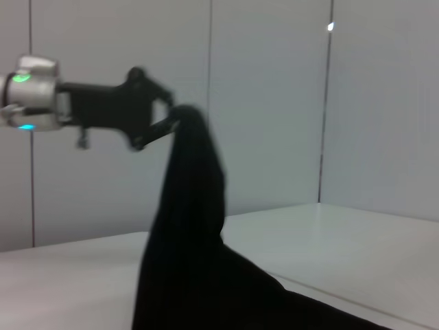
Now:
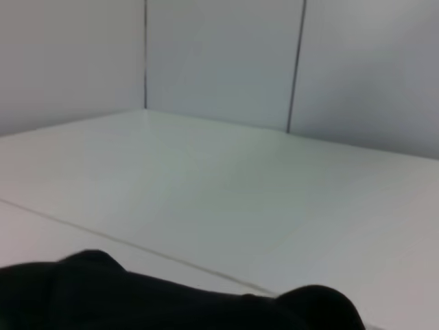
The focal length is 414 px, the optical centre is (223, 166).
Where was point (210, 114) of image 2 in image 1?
[384, 209]
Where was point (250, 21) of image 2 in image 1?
[425, 125]
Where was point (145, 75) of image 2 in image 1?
[321, 174]
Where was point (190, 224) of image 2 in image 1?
[389, 292]
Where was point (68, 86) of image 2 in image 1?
[261, 181]
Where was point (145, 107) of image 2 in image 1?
[319, 201]
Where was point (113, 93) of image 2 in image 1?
[294, 188]
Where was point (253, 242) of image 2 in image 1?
out of view
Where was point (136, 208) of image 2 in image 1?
[337, 275]
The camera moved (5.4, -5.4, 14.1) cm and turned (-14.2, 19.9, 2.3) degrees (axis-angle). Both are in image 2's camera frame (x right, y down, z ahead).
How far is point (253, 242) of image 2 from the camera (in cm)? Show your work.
Same point in image 1: out of view, so can't triangulate
Estimated depth: about 44.3 cm
